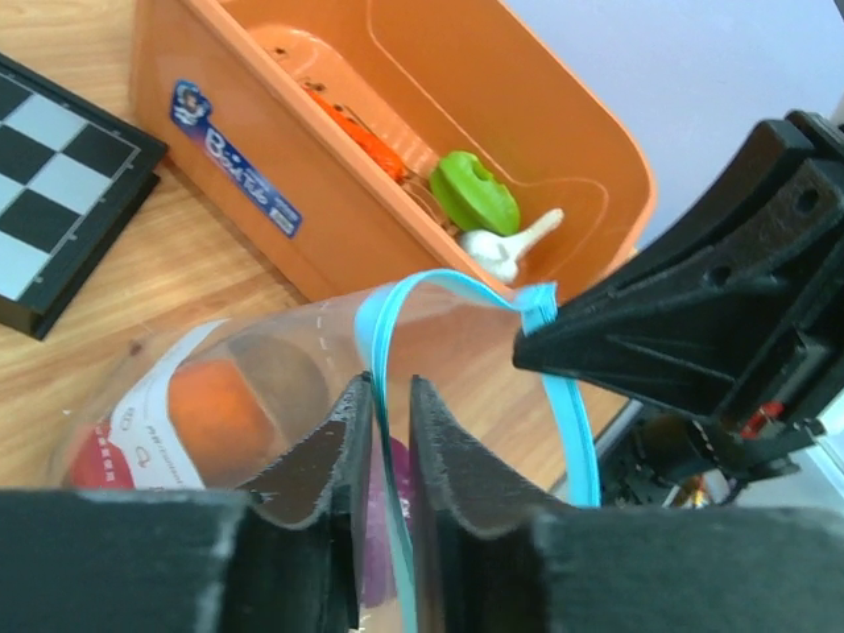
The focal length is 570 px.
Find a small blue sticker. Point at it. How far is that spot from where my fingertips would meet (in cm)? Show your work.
Where the fingertips would meet: at (391, 389), depth ≈ 14.9 cm
Small blue sticker: at (190, 111), depth ≈ 36.9 cm
Ahead = object depth - fingertip depth = 36.9 - 14.9 = 22.0 cm
Right of the fingertips ≈ -13.3 cm
Down from the fingertips ≈ -15.5 cm
Straight-line distance = sqrt(ahead^2 + right^2 + down^2) = sqrt(22.0^2 + (-13.3)^2 + (-15.5)^2) = 30.0 cm
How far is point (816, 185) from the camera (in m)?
0.163
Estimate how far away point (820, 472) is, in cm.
70.1
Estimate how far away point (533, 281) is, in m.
0.531
